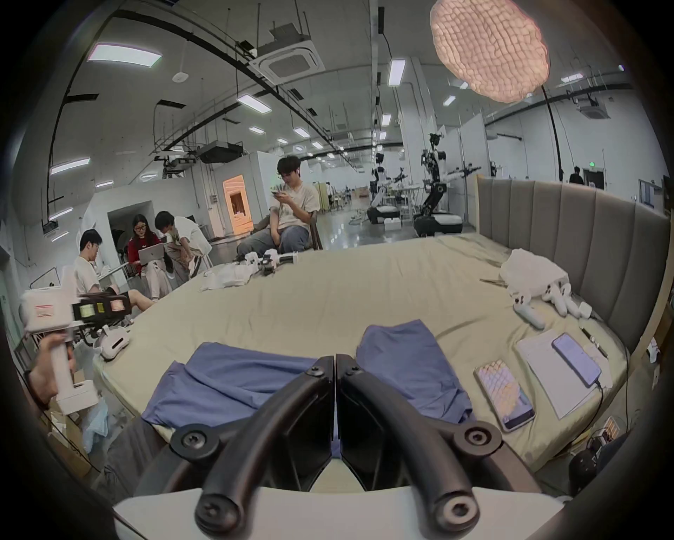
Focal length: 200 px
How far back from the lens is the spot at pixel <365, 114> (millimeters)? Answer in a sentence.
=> The camera is separated from the spot at pixel <365, 114> by 6259 mm.
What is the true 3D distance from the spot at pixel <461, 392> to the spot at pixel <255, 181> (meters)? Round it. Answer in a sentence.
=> The spot at pixel <461, 392> and the spot at pixel <255, 181> are 7.87 m apart.
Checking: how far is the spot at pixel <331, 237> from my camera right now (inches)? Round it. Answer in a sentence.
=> From where the picture was taken, the spot at pixel <331, 237> is about 154 in away.
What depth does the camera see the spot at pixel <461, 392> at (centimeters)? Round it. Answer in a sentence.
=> The camera is separated from the spot at pixel <461, 392> by 25 cm.
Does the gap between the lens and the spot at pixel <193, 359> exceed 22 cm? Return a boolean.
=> True
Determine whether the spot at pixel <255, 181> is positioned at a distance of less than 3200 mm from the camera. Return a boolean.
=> False
